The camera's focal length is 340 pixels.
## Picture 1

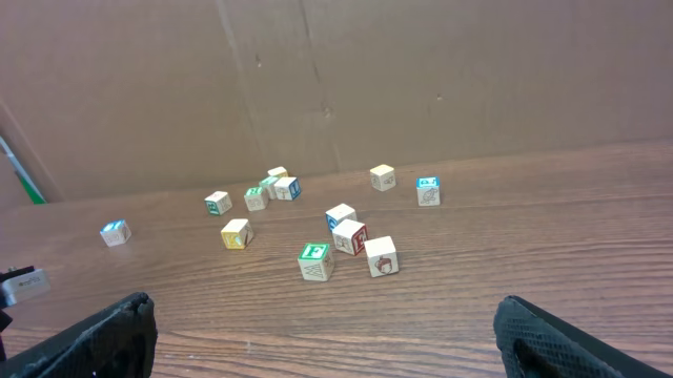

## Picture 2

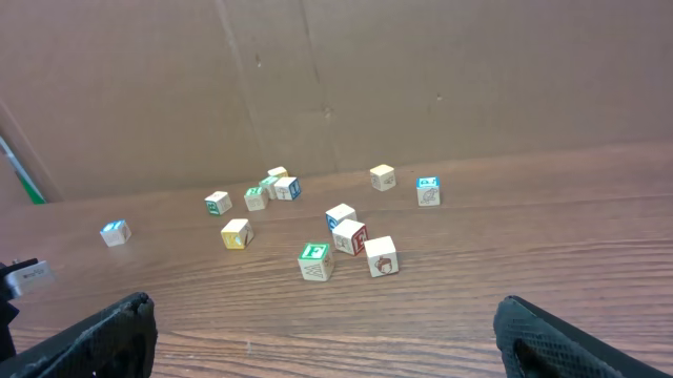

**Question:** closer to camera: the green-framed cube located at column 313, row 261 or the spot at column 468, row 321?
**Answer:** the spot at column 468, row 321

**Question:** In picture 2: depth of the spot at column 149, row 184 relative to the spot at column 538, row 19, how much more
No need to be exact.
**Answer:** approx. 319 millimeters

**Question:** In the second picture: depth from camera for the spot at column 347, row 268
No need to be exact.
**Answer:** approx. 398 millimeters

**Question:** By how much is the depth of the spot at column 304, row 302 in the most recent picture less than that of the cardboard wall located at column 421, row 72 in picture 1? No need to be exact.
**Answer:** 187 millimeters

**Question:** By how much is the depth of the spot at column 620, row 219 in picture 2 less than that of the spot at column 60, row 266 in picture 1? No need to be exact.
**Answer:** 167 millimeters

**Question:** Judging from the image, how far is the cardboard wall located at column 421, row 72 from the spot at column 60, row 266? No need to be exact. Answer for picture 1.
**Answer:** approx. 659 millimeters

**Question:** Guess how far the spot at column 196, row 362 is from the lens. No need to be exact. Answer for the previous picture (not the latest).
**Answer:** approx. 320 millimeters

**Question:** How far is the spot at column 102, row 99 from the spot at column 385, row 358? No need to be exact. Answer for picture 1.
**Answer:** approx. 764 millimeters

